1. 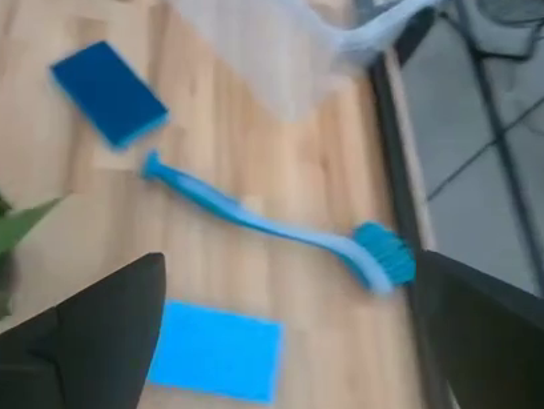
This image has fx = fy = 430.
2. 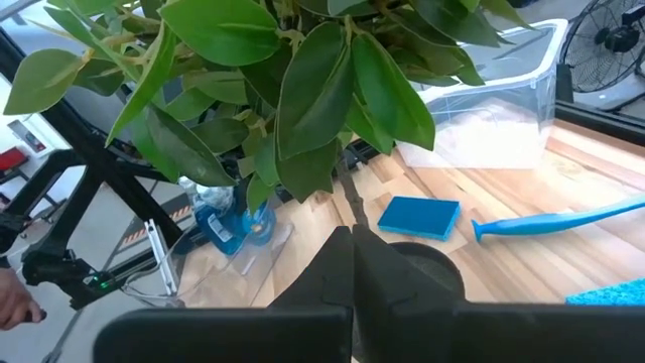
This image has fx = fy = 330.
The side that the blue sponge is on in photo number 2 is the right.
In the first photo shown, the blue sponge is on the left.
